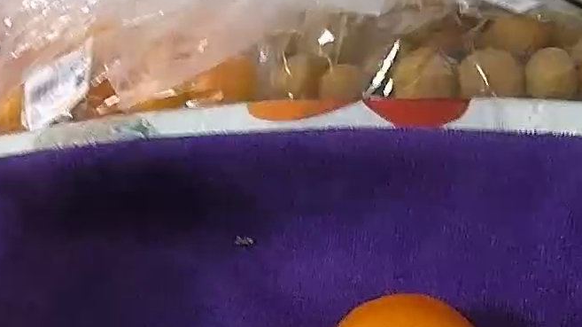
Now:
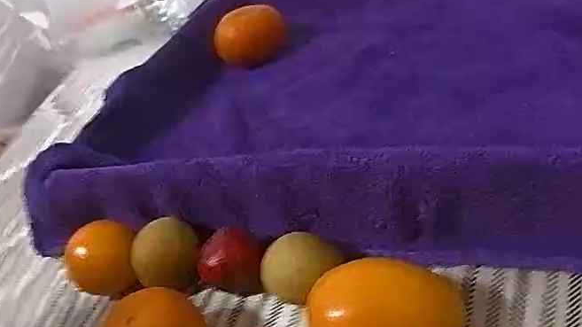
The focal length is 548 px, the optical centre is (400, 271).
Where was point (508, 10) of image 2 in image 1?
[185, 300]
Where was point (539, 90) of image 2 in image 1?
out of view
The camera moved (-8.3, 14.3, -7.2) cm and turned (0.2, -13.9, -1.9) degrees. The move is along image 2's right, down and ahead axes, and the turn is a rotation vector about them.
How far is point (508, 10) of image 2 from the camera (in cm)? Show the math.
Match in image 1: (185, 300)
Lens distortion: too large to triangulate
Depth by eye: about 25.5 cm
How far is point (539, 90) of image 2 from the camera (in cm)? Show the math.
Match in image 1: out of view, so can't triangulate
Depth by eye: about 20.5 cm
